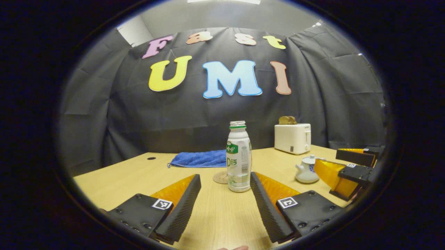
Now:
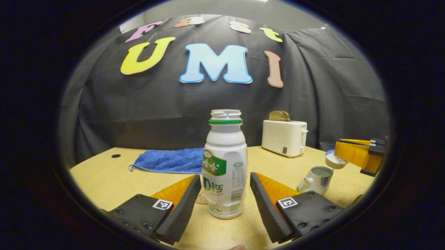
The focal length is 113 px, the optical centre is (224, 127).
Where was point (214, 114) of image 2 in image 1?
[231, 123]
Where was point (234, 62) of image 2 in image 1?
[245, 77]
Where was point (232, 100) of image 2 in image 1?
[246, 110]
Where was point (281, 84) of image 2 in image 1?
[288, 91]
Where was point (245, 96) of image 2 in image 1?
[257, 105]
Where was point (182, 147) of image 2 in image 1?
[208, 149]
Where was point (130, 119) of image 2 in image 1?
[162, 128]
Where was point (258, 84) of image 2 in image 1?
[268, 94]
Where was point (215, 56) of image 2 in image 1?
[229, 73]
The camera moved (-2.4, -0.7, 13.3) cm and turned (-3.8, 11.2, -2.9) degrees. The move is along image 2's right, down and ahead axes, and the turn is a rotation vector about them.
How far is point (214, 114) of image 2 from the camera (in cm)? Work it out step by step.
In image 1: (231, 123)
Lens distortion: small
With the camera's turn undone = (231, 123) rotated by (3.8, -11.2, 2.9) degrees = (209, 115)
Parallax in x = 209 - 214 = -5 px, too small to triangulate
Estimated depth ≈ 12.3 cm
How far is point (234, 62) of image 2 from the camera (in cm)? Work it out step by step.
In image 1: (245, 77)
Lens distortion: too large to triangulate
Estimated depth ≈ 51.8 cm
